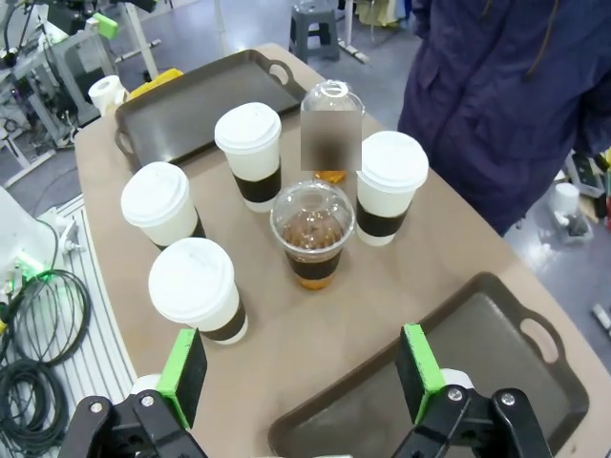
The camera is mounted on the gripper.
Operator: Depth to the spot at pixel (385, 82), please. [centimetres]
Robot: 214.2 centimetres
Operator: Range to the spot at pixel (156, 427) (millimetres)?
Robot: 76 millimetres
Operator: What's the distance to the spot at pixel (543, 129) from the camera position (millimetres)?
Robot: 428 millimetres
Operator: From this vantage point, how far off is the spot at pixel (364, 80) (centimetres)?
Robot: 215.2 centimetres
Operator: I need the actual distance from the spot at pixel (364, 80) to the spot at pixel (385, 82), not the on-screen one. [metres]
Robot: 0.144 metres
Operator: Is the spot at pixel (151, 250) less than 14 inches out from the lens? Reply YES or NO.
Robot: NO
